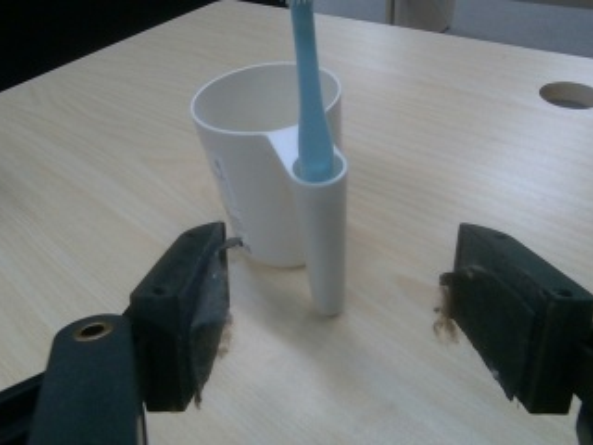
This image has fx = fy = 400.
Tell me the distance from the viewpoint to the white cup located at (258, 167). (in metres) 0.186 metres
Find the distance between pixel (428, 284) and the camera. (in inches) 9.0 inches
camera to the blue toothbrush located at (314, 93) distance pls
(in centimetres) 13.1 centimetres
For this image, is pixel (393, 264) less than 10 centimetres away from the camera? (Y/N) N
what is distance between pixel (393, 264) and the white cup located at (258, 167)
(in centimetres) 10.6 centimetres
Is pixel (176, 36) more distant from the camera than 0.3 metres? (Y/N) Y
